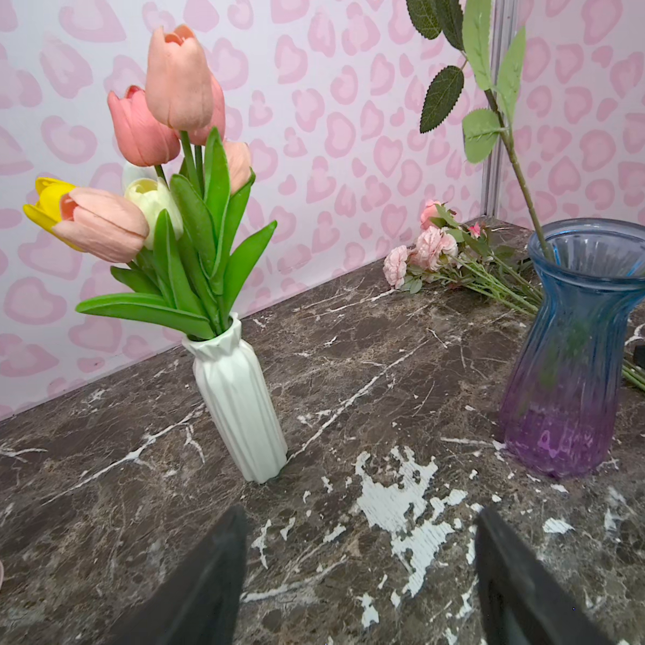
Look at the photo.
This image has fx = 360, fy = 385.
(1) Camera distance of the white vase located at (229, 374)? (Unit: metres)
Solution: Looks like 0.320 metres.
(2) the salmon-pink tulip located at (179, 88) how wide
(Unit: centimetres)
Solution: That'd be about 3.2 centimetres.
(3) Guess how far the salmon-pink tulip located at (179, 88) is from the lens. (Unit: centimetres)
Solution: The camera is 18.4 centimetres from the salmon-pink tulip located at (179, 88).
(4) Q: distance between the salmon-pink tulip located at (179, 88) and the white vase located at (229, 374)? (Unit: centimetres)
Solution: 20.8 centimetres or so.
